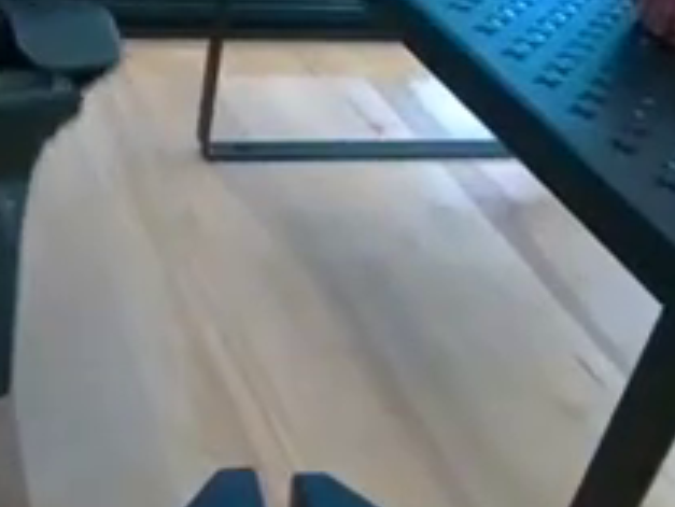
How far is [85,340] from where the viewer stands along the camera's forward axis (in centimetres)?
36.1

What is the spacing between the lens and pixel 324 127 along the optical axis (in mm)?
544

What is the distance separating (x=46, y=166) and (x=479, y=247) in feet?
0.633

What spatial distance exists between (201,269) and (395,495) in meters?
0.132

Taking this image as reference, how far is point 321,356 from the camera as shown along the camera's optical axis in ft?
1.249

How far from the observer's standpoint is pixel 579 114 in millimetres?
243

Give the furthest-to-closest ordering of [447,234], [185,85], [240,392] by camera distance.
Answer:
[185,85] > [447,234] > [240,392]

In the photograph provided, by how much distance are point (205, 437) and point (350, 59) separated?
34.3cm

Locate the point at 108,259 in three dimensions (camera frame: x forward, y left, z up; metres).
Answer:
(0.408, 0.091, -0.003)

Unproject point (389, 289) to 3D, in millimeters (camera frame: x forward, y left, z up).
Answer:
(427, -19, -15)

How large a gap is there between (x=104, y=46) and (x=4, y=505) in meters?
0.132

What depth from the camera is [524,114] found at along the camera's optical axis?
0.797 feet

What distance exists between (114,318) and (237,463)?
0.082 metres

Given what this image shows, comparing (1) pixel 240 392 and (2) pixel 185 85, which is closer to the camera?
(1) pixel 240 392

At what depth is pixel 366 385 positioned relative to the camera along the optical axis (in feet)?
1.216

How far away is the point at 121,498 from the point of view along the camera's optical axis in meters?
0.301

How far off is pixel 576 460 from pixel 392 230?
147 mm

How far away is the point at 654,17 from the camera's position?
0.979ft

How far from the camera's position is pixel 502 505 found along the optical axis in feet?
1.091

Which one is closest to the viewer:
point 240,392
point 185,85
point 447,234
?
point 240,392

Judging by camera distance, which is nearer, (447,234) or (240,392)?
(240,392)

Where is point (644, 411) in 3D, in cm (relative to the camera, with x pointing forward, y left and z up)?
(20.8, -5.7, -3.1)
